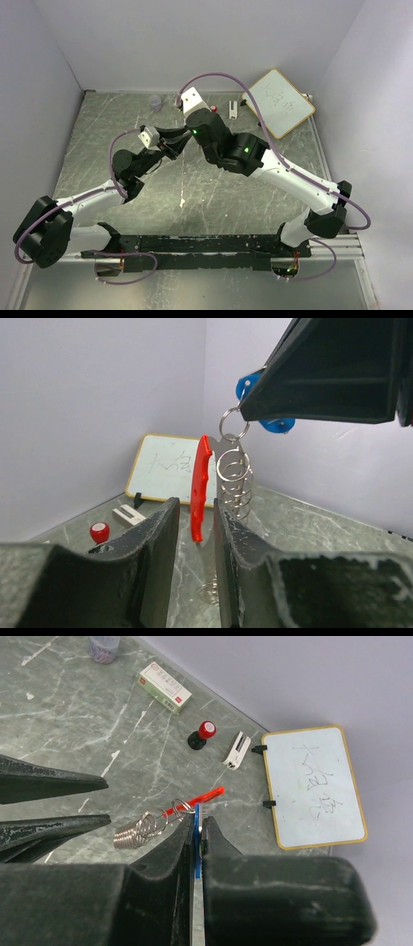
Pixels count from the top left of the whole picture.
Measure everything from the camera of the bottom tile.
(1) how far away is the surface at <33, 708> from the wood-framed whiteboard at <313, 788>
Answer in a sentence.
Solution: The wood-framed whiteboard at <313, 788> and the surface at <33, 708> sit about 61.4 centimetres from each other.
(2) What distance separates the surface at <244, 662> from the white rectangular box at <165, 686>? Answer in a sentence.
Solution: The segment joining the surface at <244, 662> and the white rectangular box at <165, 686> has a length of 19.6 centimetres.
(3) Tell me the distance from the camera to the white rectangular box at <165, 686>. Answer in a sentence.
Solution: The camera sees the white rectangular box at <165, 686> at a depth of 55.6 centimetres.
